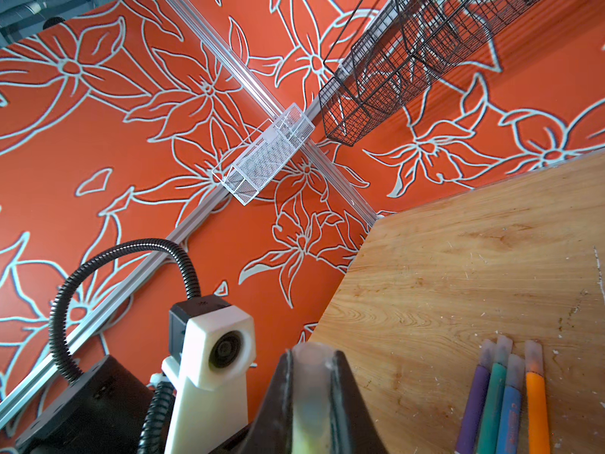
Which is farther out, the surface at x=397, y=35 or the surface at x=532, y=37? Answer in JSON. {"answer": "surface at x=397, y=35"}
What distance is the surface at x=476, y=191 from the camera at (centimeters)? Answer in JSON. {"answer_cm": 56.1}
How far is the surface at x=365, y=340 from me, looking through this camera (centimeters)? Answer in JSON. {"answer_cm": 52.3}
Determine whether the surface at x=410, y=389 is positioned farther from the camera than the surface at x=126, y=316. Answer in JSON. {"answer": false}
